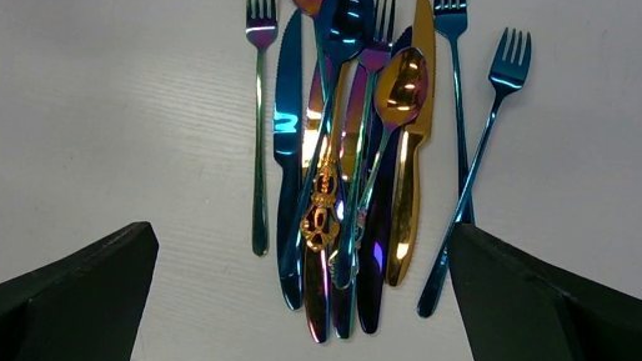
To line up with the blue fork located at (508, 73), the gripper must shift right.
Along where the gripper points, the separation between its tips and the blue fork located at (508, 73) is 7 inches.
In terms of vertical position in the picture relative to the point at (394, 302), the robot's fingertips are further up.
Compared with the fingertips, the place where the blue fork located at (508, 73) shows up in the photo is higher.
